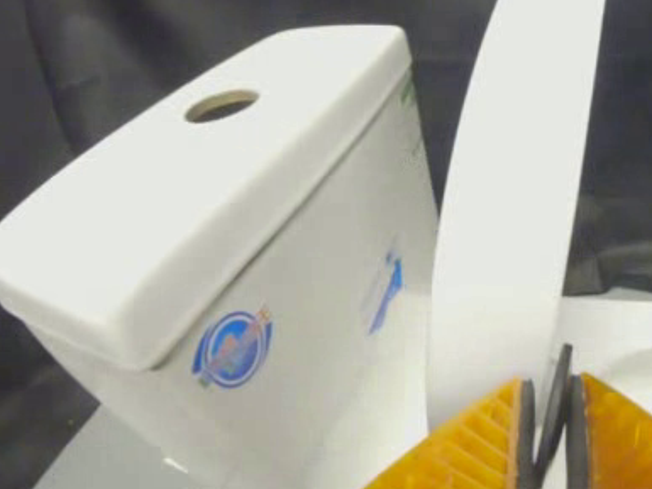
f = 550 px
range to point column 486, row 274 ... 13.6cm
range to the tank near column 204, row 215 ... 23.6cm
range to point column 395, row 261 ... 45.5cm
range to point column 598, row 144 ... 90.9cm
